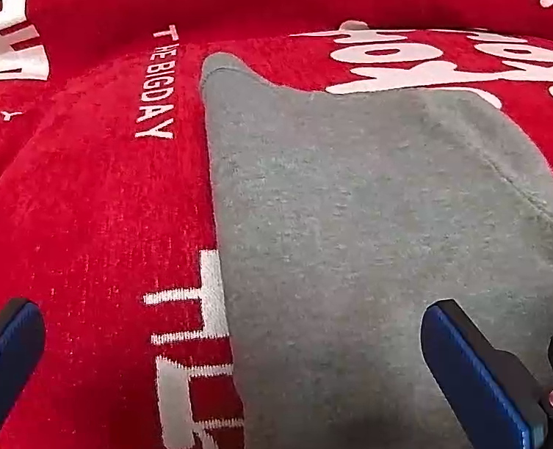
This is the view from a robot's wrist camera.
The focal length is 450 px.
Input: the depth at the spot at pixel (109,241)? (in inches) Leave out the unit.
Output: 11.3
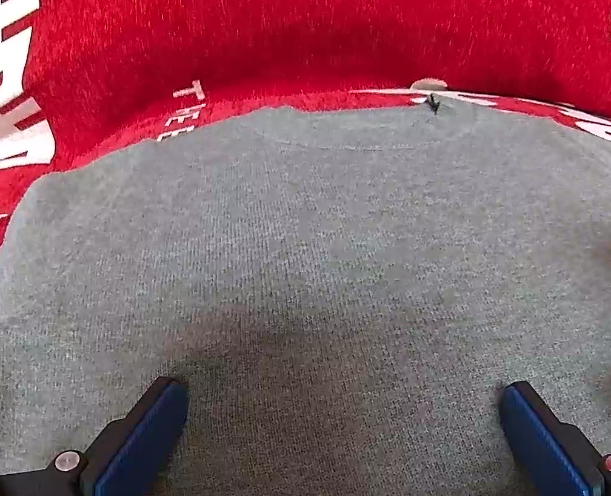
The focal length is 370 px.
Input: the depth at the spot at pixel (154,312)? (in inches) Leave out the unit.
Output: 5.3
